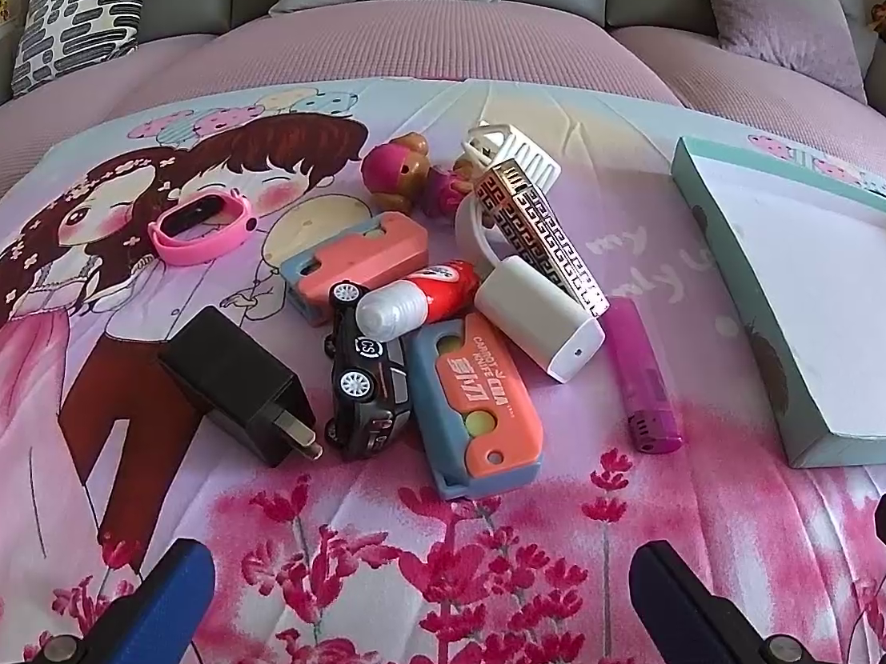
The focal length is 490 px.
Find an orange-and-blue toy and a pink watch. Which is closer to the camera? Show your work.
Orange-and-blue toy: pixel (471, 404), depth ~ 17.1 cm
Pink watch: pixel (205, 249), depth ~ 24.7 cm
Comparison: 17.1 < 24.7
Closer to the camera: orange-and-blue toy
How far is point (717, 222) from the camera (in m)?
0.223
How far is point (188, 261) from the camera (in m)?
0.250
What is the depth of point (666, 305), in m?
0.223
